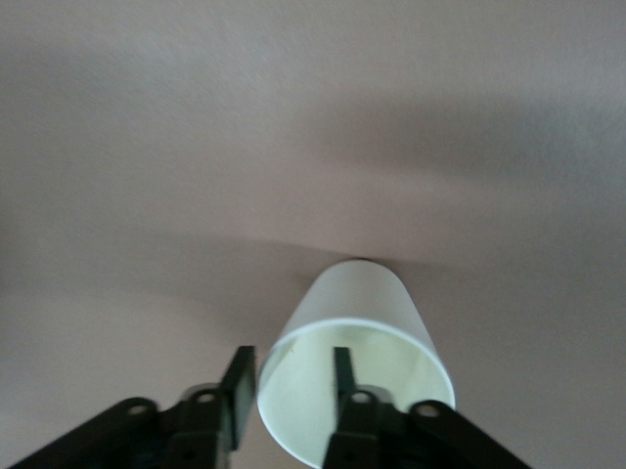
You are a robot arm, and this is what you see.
**Question:** relative position of the cup wrt fingertips in gripper coords
(in inches)
**Answer:** Right 1.0 in, up 1.5 in and back 0.6 in.

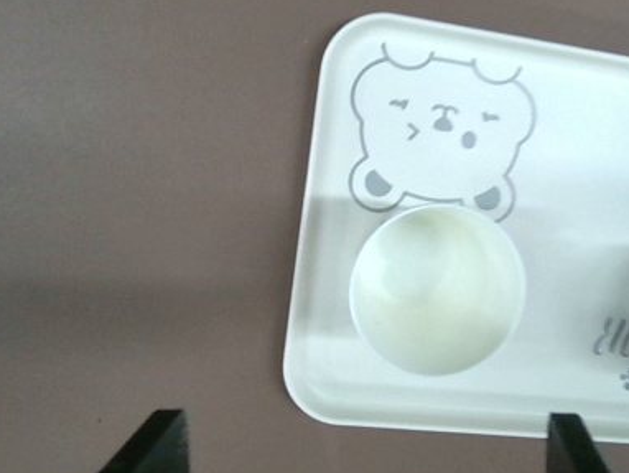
**Question:** relative position of the cream bear-face tray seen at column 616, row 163 wrt fingertips in gripper coords
(in inches)
**Answer:** Right 5.1 in, up 2.7 in and forward 8.2 in.

